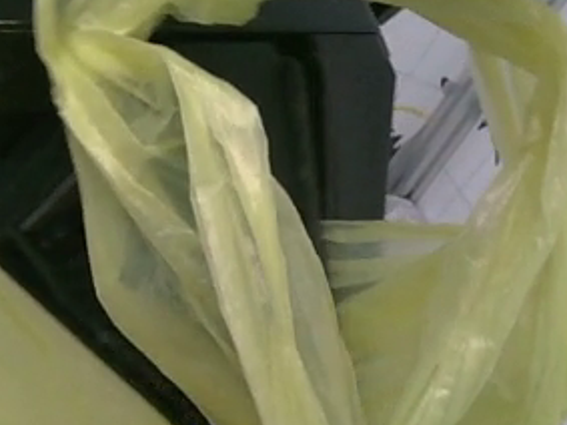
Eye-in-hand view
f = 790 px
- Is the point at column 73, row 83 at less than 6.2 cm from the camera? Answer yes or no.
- no
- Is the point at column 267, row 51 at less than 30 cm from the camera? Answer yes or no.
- yes
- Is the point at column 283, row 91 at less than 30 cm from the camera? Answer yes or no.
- yes
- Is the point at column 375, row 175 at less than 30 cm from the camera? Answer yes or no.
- yes
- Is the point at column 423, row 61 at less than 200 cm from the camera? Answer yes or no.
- yes
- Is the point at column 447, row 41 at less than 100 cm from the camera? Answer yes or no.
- yes
